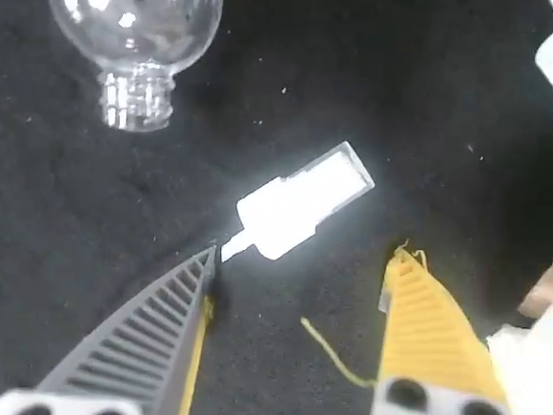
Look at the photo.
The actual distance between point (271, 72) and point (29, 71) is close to 8.4 cm.
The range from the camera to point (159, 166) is 15.5 cm.
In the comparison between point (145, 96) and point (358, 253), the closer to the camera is point (145, 96).
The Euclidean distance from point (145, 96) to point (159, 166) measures 3.4 cm.
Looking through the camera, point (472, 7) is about 12.7 cm away.
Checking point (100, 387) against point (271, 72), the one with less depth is point (100, 387).
